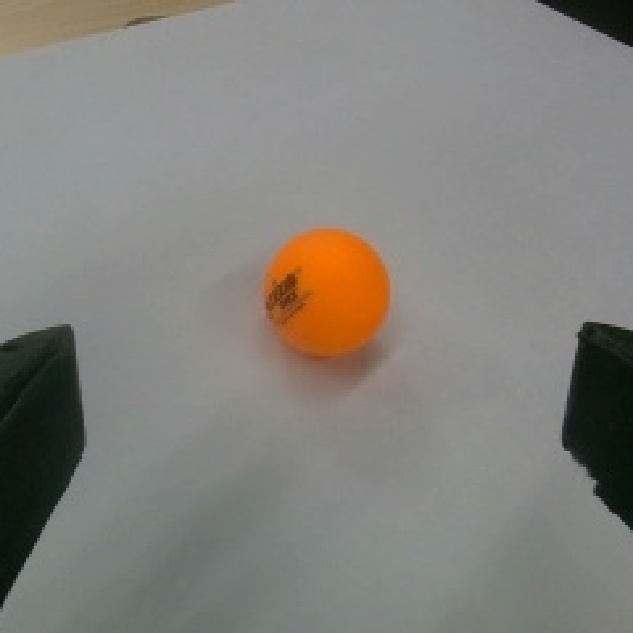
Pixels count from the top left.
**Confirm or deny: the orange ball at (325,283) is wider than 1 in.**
Yes.

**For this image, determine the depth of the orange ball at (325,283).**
Maybe 16.3 cm.

